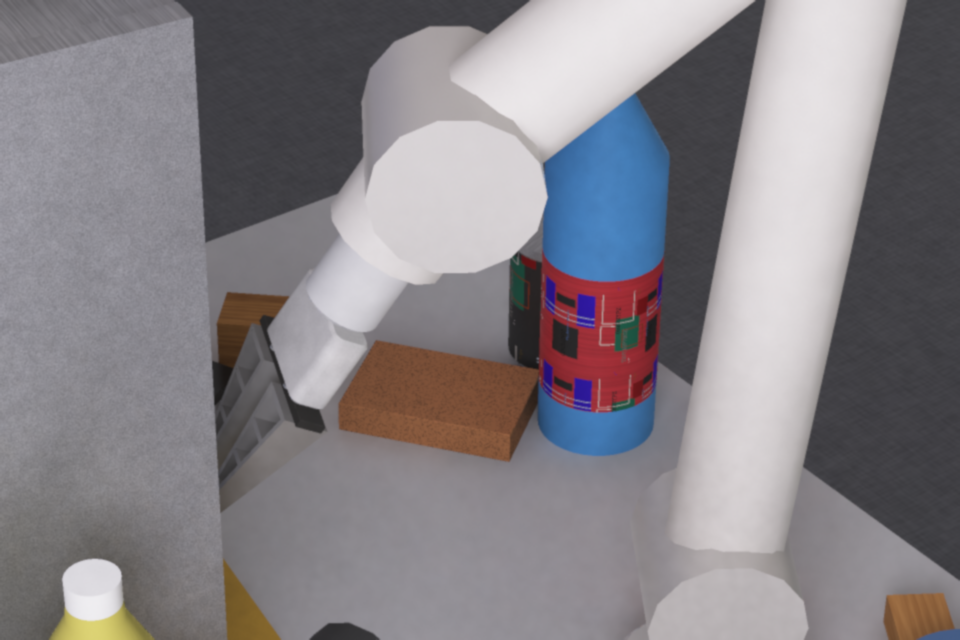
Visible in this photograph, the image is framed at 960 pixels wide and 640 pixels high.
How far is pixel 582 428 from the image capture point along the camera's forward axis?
1966 millimetres

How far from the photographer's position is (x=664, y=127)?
3.970m

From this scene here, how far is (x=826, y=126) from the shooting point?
1.459m

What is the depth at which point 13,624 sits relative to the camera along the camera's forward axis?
1462 mm

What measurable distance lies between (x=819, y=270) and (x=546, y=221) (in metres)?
0.413

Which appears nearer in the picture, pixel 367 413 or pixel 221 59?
pixel 367 413

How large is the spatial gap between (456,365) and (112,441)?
623 millimetres

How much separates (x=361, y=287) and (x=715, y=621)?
0.316 m

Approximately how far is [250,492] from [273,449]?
377mm

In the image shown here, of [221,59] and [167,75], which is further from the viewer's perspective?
[221,59]

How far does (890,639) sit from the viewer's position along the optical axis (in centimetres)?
180.5

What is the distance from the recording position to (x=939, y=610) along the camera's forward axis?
1801 mm

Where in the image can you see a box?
(440, 400)

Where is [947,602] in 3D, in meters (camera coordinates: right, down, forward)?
(0.323, 0.195, 1.844)

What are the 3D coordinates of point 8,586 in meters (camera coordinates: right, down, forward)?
(-0.256, 0.145, 1.447)

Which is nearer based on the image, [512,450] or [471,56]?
[471,56]

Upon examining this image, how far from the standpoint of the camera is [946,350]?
137.69 inches

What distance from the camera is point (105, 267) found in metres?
1.372
